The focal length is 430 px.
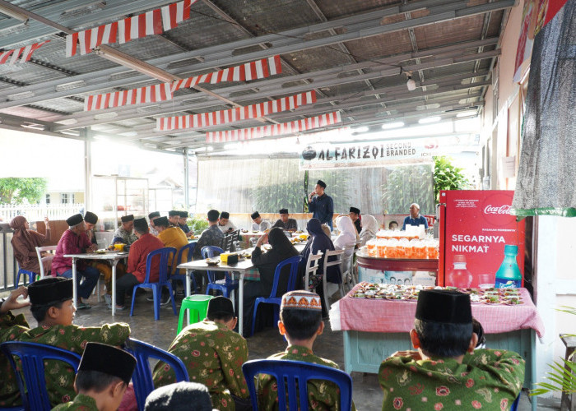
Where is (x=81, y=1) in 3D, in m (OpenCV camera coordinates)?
(-2.07, -2.05, 4.32)

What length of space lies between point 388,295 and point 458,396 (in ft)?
6.28

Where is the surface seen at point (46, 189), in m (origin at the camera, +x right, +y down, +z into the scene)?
(-15.52, -1.03, 27.67)

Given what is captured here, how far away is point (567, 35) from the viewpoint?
1.56 m

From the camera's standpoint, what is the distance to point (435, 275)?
15.6 ft

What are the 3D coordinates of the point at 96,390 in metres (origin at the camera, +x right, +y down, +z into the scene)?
(-0.66, 0.64, 1.48)

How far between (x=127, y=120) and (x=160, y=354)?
991 cm

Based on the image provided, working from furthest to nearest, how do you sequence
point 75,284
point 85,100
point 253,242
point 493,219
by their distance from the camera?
point 253,242
point 85,100
point 75,284
point 493,219

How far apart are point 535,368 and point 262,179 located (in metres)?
10.8

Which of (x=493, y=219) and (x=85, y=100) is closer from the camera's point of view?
(x=493, y=219)

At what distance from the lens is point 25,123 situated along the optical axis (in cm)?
963

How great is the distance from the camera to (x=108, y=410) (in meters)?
1.50

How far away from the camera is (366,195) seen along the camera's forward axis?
1199cm

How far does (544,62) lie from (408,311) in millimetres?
2060

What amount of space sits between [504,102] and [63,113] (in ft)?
29.3

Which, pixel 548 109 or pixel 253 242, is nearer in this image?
pixel 548 109

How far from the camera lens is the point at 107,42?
435cm

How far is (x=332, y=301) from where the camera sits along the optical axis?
6660mm

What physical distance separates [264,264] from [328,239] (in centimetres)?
120

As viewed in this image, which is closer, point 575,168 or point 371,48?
point 575,168

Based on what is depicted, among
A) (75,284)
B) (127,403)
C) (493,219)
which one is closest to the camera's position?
(127,403)

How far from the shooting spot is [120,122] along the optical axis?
35.8ft

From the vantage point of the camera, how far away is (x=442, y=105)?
34.8 ft
